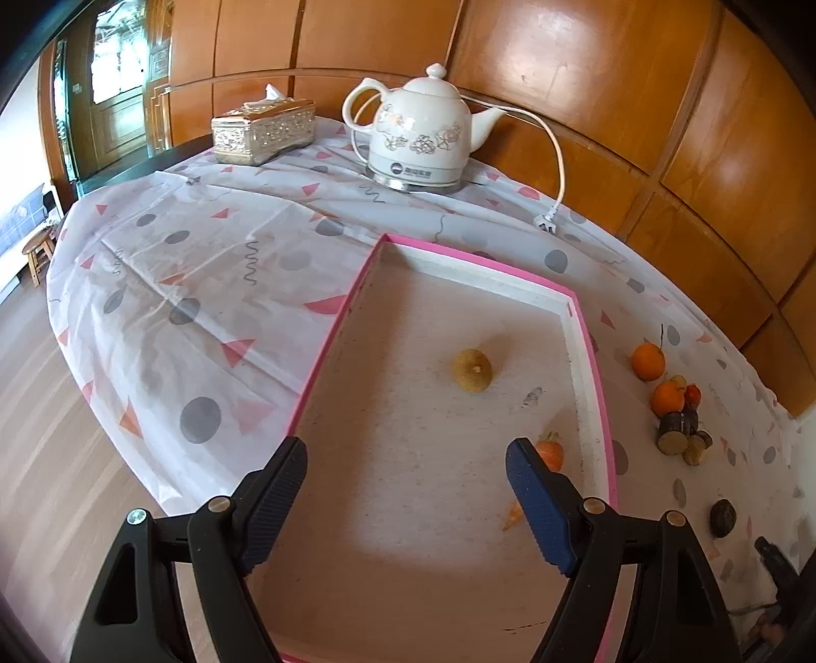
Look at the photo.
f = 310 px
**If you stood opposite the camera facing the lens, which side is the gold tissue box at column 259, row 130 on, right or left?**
right

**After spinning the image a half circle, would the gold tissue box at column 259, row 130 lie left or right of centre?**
right

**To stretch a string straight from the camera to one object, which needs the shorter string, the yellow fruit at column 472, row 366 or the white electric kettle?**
the yellow fruit

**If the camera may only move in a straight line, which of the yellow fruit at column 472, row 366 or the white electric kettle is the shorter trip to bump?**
the yellow fruit

